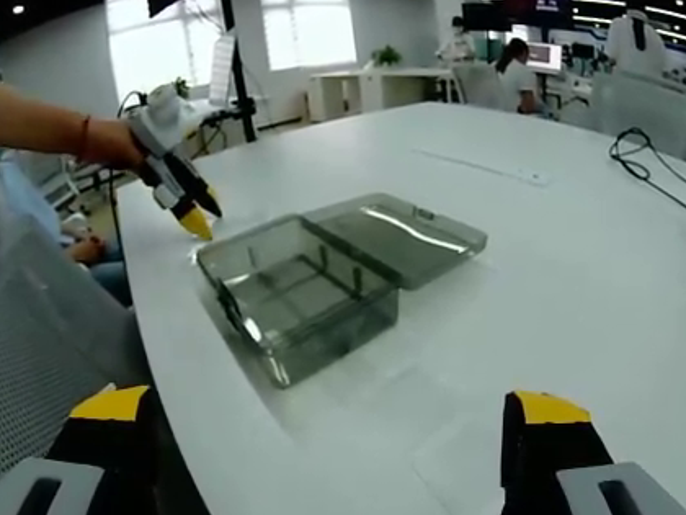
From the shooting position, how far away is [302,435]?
198 millimetres

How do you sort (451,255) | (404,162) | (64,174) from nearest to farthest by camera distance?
(451,255) < (404,162) < (64,174)

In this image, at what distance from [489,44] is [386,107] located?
56.81 inches

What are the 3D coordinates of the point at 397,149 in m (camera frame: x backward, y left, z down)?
(-0.710, -0.118, -0.230)

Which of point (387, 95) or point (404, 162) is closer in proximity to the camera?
point (404, 162)

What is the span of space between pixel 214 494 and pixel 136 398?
120 mm

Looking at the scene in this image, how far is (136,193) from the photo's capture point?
679 millimetres

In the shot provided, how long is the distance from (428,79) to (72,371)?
4615 mm

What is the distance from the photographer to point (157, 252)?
425mm

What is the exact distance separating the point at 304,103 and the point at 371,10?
222.5cm

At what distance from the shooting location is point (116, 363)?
24.4cm

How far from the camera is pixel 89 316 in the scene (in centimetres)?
24.8

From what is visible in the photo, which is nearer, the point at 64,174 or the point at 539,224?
the point at 539,224

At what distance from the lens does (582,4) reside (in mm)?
3764

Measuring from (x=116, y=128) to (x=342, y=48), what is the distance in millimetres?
5846

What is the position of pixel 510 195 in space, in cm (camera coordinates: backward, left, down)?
(-46.5, -24.9, -9.0)

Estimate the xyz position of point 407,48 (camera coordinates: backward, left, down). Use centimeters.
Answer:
(-565.6, -127.0, -397.3)

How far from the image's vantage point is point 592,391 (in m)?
0.185

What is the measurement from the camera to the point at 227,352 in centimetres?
26.5

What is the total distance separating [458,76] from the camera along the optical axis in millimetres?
2028

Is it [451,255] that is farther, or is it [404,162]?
[404,162]

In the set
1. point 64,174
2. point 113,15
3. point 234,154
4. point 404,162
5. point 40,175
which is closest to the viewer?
point 404,162

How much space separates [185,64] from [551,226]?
202.22 inches
